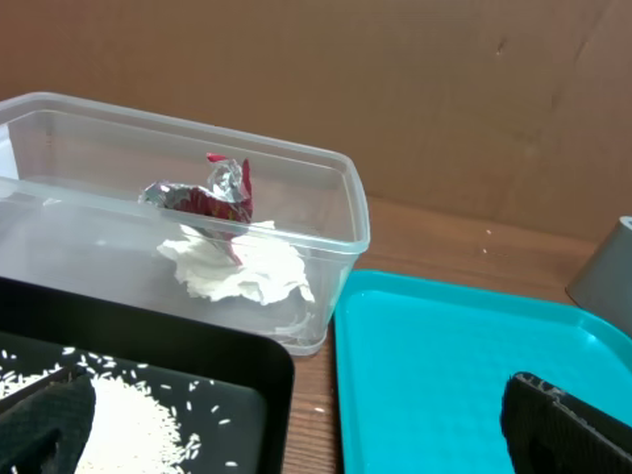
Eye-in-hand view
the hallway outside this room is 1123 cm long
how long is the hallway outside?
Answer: 1123 cm
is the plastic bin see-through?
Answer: yes, it's clear
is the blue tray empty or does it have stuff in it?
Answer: the part of the blue tray in view looks empty.
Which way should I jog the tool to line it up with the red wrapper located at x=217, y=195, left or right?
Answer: Left.
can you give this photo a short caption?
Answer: a clear bin of trash beside two trays
